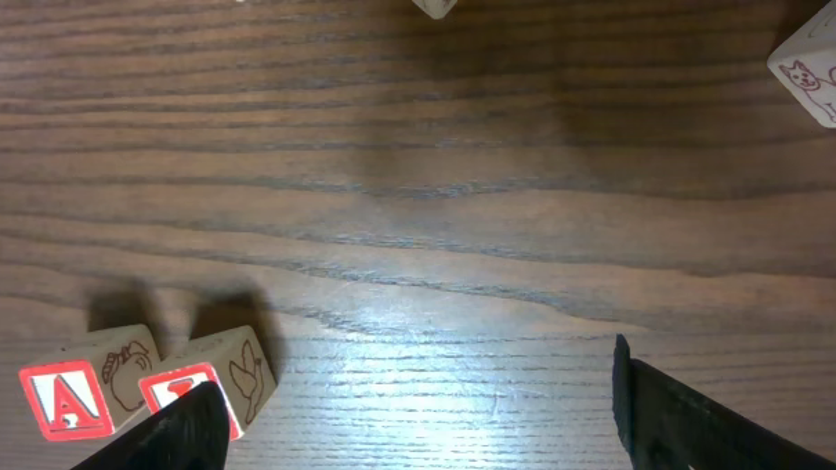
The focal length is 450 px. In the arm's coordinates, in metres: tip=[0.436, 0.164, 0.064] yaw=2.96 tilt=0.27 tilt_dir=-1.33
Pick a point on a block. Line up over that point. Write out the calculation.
Block: pixel (79, 380)
Spot straight below the gripper: (432, 307)
Offset right in the image ~ -0.120 m
Offset up in the image ~ -0.022 m
Image right, in the arm's axes = (cos(yaw), sin(yaw)) = (cos(2.96), sin(2.96)) = (-0.984, 0.181)
Image up, in the arm's axes = (-sin(yaw), cos(yaw)) = (-0.181, -0.984)
Move = offset right * image right + offset up * image up = -0.120 * (-0.984, 0.181) + (-0.022) * (-0.181, -0.984) = (0.122, 0.000) m
Goal = tip + move = (0.436, 0.164) + (0.122, 0.000) = (0.558, 0.164) m
Length of the move = sqrt(0.122**2 + 0.000**2) = 0.122 m
Already lined up (within 0.02 m)? 0.122 >= 0.02, so no
